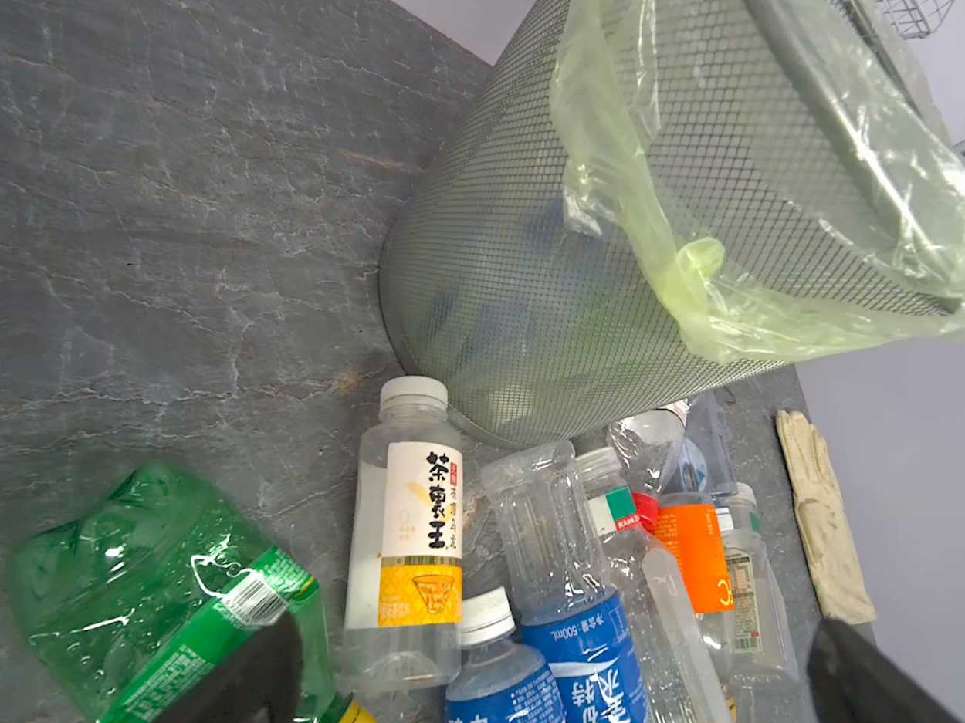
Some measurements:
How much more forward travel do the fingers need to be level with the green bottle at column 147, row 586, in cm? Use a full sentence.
Along the gripper's pointing direction, the green bottle at column 147, row 586 lies ahead of the fingertips by 8.8 centimetres.
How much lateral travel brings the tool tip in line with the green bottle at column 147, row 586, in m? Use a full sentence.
To line the gripper up with the green bottle at column 147, row 586, it needs to move 0.155 metres to the left.
